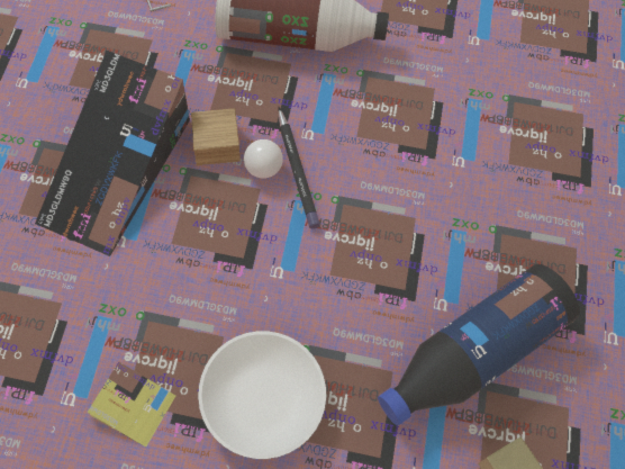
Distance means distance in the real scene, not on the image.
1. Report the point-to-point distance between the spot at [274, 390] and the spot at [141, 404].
0.12 m
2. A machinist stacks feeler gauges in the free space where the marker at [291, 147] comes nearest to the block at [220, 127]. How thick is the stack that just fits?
0.05 m
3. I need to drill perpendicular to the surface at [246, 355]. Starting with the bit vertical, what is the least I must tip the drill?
41 deg
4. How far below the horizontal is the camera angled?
66 deg
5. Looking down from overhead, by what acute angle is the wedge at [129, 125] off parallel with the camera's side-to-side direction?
67 deg
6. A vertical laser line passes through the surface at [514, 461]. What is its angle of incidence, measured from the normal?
0 deg
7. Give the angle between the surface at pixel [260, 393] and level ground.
0 deg
